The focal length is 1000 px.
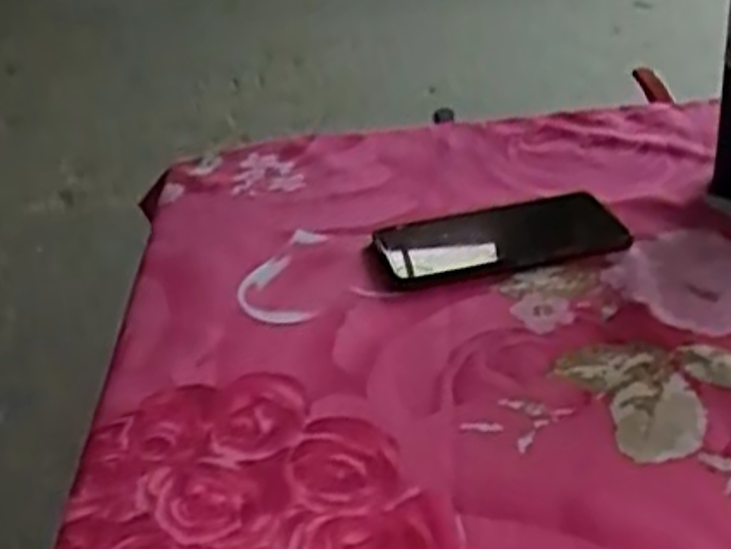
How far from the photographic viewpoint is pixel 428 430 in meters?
0.52

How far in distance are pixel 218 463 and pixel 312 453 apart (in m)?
0.05

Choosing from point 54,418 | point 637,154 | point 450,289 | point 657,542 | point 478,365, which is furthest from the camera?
point 54,418

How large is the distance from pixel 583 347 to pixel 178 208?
0.33 metres

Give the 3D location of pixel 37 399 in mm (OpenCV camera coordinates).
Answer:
(-480, 183, 1440)

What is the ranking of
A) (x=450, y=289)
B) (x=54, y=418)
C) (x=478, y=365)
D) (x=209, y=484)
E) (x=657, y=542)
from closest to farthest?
1. (x=657, y=542)
2. (x=209, y=484)
3. (x=478, y=365)
4. (x=450, y=289)
5. (x=54, y=418)

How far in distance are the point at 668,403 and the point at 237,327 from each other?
0.26 m

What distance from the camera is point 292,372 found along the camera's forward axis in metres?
0.58

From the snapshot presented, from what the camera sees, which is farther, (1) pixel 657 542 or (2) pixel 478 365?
(2) pixel 478 365

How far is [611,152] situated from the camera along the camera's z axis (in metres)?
0.76

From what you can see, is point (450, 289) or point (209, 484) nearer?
point (209, 484)

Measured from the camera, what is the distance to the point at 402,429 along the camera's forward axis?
52.3 cm

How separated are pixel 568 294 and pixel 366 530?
0.716ft

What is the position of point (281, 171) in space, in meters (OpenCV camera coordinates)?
(-0.066, -0.081, 0.783)

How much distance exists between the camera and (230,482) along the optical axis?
1.640 ft

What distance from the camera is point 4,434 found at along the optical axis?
141.8cm

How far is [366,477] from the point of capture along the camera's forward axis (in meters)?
0.50

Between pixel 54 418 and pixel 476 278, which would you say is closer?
pixel 476 278

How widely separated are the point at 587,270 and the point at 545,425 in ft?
0.48

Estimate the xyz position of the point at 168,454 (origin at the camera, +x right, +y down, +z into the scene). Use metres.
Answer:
(-0.105, 0.095, 0.525)

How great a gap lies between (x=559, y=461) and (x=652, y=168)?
0.32 metres

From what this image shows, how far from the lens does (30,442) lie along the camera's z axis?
1.41 m

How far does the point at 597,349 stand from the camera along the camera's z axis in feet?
1.85
